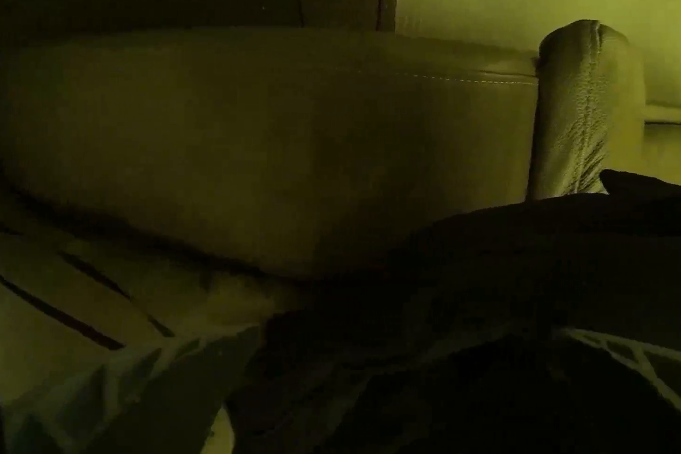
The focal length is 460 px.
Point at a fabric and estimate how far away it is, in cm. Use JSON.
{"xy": [286, 152], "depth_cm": 23.8}
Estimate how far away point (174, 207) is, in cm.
27.0
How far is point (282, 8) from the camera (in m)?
0.882
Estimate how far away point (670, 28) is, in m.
1.105
